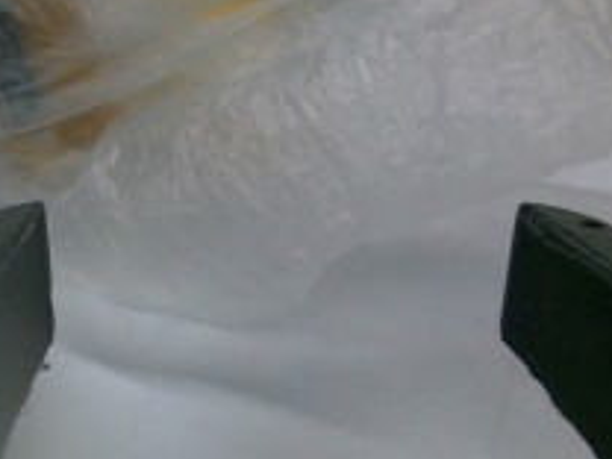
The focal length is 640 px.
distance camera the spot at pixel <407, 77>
approx. 159 mm

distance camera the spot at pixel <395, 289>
approx. 222 mm

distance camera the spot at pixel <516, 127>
approx. 155 mm

